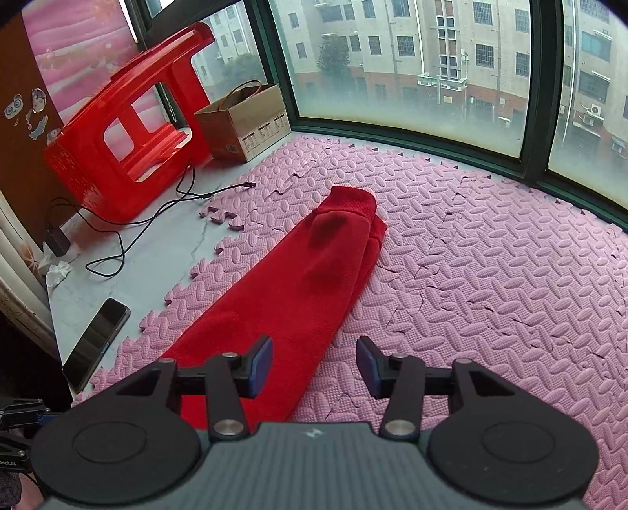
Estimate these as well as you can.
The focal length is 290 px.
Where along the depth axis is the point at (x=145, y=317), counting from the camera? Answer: 37.5 centimetres
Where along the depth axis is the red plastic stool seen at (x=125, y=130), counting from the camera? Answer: 74.6 centimetres
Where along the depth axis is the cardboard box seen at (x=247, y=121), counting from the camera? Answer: 59.3 centimetres
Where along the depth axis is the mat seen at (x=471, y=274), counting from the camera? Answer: 31.5 centimetres
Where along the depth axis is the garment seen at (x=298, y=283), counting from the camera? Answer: 32.7 centimetres
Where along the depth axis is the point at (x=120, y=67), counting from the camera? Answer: 71.8 centimetres
